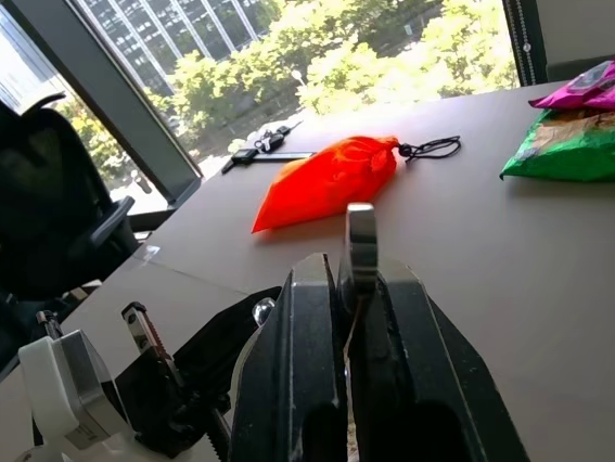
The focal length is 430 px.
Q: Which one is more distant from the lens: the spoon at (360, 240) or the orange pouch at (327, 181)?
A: The orange pouch.
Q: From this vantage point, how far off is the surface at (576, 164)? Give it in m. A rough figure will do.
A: 0.38 metres.
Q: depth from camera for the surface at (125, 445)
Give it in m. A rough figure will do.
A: 0.19 metres.
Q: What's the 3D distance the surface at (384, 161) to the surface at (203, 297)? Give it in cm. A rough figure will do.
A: 28 centimetres.
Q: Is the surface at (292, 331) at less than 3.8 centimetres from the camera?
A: Nope.
